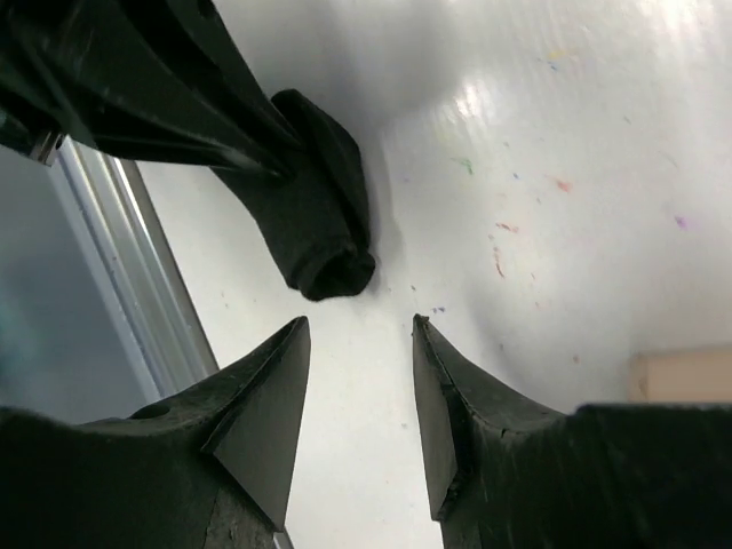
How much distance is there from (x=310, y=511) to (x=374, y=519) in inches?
2.20

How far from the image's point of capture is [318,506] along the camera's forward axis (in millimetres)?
306

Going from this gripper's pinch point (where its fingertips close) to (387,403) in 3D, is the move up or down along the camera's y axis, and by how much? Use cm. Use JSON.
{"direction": "down", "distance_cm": 5.4}

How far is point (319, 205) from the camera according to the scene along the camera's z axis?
197 mm

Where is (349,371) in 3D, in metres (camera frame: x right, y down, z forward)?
(-0.015, 0.056, 0.257)

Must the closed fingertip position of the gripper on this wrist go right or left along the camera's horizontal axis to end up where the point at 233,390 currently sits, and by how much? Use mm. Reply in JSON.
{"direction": "left", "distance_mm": 22}

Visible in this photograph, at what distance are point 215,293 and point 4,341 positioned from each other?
381mm

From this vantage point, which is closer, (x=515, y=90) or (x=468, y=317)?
(x=515, y=90)

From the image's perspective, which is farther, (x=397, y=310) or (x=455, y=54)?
(x=397, y=310)

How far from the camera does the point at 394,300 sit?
0.228 meters

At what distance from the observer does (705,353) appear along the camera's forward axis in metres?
0.161

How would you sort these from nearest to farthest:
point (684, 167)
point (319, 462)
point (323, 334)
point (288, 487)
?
point (288, 487) < point (684, 167) < point (323, 334) < point (319, 462)

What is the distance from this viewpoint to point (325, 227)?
0.195m

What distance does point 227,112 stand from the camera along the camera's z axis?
0.165 meters

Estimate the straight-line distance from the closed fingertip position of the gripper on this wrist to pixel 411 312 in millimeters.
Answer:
79

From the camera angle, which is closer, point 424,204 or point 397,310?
point 424,204

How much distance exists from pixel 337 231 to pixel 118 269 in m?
0.232

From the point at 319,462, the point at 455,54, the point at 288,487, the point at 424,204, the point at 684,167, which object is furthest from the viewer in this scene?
the point at 319,462

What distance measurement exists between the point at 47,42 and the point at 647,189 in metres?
0.183

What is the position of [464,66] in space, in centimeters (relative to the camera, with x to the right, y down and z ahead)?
(3.6, -8.2, 17.9)

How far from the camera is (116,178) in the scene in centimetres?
31.1

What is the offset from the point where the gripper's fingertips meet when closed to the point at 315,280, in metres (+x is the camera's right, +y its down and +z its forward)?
(-0.021, -0.015, 0.051)

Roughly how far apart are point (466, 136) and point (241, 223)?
14.4cm

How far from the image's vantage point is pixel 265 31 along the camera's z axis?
0.723ft

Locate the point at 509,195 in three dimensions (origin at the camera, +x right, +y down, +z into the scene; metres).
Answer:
(0.055, -0.032, 0.184)

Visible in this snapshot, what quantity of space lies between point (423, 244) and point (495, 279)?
0.120 ft

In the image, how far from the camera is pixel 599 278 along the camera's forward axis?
17.6cm
